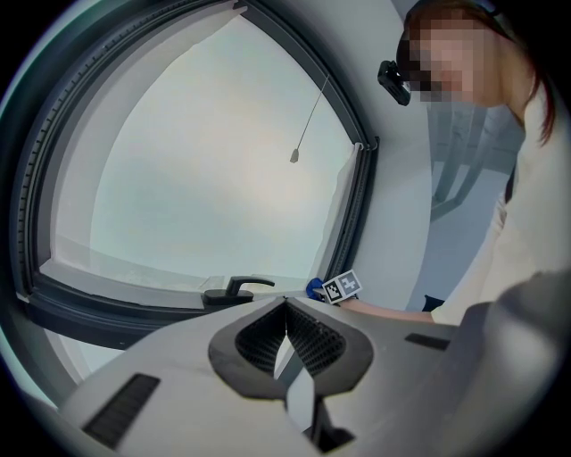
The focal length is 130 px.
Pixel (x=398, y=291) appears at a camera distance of fifteen inches.
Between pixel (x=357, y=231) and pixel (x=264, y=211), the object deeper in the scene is pixel (x=357, y=231).
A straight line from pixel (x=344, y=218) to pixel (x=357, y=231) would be three inches long.
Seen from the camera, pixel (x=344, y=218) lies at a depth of twenty-one inches.
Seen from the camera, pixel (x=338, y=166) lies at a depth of twenty inches.
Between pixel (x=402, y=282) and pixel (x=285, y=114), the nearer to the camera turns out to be pixel (x=285, y=114).
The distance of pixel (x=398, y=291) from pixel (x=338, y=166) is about twenty-one inches.
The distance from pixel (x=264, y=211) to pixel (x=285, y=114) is eleven inches.
